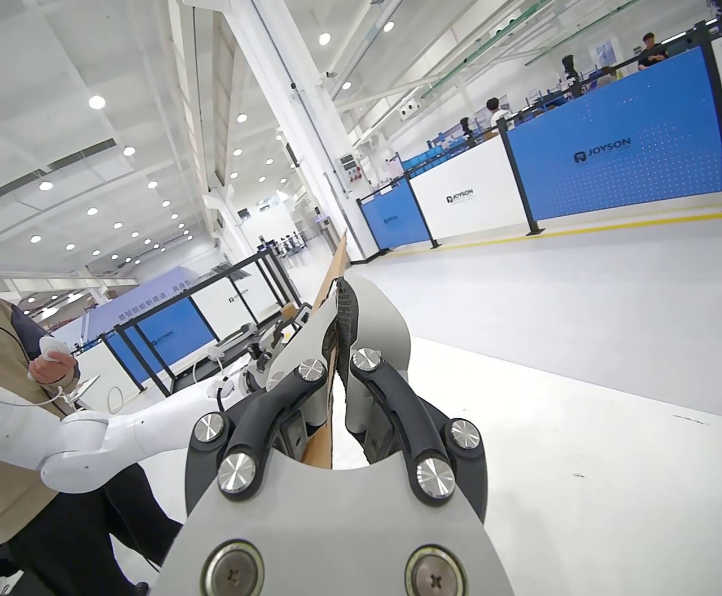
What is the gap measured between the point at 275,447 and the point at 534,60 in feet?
17.25

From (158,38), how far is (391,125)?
12.864ft

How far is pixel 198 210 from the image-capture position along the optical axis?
5.73m

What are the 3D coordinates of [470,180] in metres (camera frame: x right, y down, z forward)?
(1.504, -1.341, 3.091)

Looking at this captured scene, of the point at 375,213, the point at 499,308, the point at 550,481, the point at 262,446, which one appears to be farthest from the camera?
the point at 375,213

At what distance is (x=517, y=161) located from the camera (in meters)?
2.56

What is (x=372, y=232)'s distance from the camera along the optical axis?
16.092ft

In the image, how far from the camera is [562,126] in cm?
212.6

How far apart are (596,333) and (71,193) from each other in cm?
594.4

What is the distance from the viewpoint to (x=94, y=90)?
2.80 meters

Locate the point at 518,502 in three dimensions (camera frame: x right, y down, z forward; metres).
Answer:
(0.209, 0.246, 0.300)

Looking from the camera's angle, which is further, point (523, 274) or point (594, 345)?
point (523, 274)

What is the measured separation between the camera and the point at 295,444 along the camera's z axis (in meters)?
0.08

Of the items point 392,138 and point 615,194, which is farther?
point 392,138

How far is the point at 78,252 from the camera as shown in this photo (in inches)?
186.81

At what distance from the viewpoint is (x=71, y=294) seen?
453.8 cm

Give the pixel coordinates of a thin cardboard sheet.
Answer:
(334, 266)

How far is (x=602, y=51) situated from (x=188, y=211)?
712.8 cm
